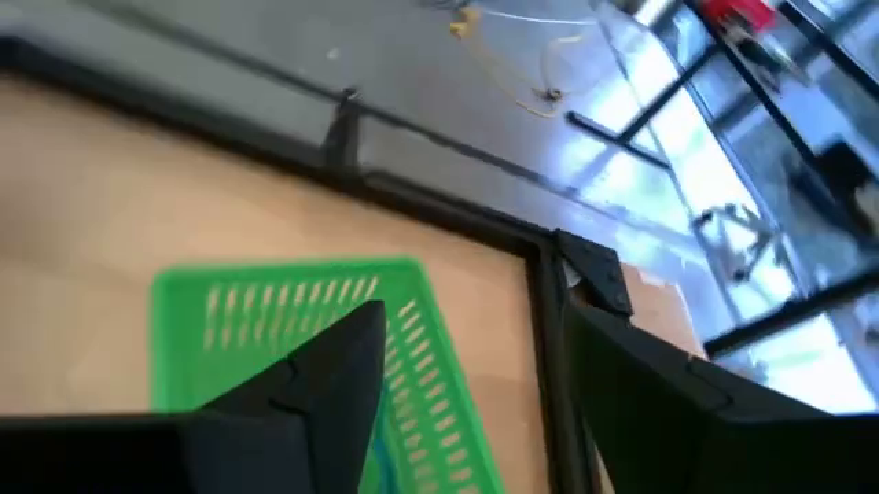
approach-axis distance from the jaw tips to the green basket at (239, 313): 0.073 m
the green basket L/R of the gripper: Left
